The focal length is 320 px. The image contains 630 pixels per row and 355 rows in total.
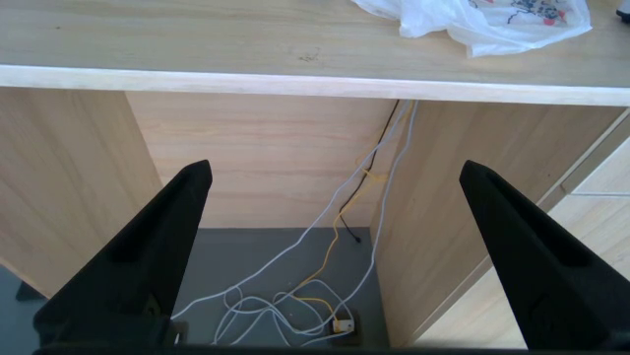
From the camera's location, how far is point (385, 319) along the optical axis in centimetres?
109.5

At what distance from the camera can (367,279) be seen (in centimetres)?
117.4

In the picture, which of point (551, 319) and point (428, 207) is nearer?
point (551, 319)

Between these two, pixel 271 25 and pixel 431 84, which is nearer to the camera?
pixel 431 84

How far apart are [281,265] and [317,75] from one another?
1.014m

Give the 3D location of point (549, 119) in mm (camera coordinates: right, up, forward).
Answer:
(317, 84, 438)

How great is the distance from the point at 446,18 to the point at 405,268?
0.760 m

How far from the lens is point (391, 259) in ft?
3.424

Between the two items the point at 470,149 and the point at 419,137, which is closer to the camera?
the point at 470,149

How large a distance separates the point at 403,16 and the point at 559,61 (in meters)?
0.157

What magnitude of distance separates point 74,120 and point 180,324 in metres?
0.720

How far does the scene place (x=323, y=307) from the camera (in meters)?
1.103

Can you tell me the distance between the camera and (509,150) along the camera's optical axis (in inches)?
20.26

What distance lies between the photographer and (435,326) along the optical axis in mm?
776

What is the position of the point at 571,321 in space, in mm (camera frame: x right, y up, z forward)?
(60, -32, 75)

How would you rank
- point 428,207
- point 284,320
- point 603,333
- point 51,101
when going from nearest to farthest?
point 603,333 → point 51,101 → point 428,207 → point 284,320

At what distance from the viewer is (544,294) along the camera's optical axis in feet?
0.276

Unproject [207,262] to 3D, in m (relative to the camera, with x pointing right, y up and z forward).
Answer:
(-0.385, -0.290, 1.177)

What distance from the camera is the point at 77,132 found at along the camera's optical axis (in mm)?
644

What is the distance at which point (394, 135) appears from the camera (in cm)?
93.5

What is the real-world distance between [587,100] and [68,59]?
42.4 cm

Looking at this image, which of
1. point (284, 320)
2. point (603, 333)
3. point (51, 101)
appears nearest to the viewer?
point (603, 333)

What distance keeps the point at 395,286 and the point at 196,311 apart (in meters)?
0.648
